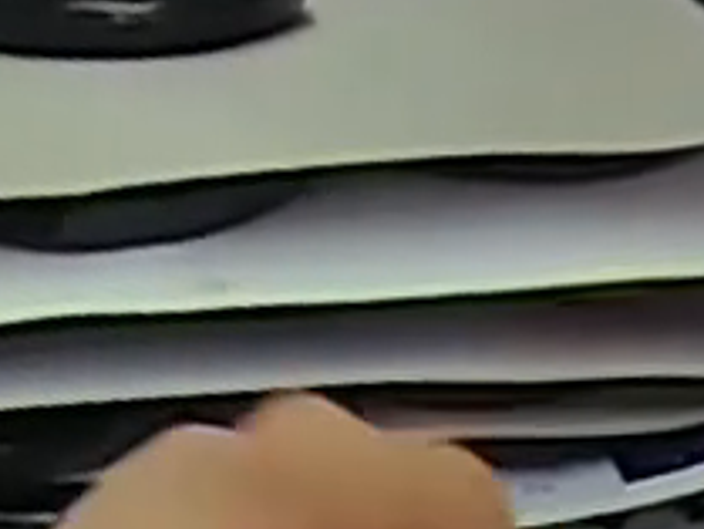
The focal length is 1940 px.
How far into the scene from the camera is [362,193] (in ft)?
1.800

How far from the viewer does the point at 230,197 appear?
1.740ft

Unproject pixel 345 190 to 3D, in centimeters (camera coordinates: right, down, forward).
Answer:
(-0.2, -2.1, 54.6)

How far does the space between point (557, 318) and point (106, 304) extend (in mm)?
123

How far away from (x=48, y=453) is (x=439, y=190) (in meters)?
0.141

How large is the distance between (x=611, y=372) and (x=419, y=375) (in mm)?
54

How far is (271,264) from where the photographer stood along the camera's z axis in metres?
0.525

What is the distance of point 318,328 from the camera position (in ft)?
1.728

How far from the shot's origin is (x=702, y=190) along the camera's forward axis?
0.596 metres

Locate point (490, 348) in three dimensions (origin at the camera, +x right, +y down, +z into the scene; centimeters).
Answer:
(3.7, 2.3, 53.3)

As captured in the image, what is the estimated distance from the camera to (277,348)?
52.5 cm

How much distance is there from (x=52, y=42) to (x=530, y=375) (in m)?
0.194

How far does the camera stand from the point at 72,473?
1.666 feet

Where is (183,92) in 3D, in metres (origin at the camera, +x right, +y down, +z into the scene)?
(-0.055, -0.056, 0.637)

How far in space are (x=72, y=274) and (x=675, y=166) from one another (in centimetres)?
18.3

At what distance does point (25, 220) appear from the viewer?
50.9 centimetres

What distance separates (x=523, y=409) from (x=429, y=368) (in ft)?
0.102

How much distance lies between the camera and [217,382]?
1.702 ft
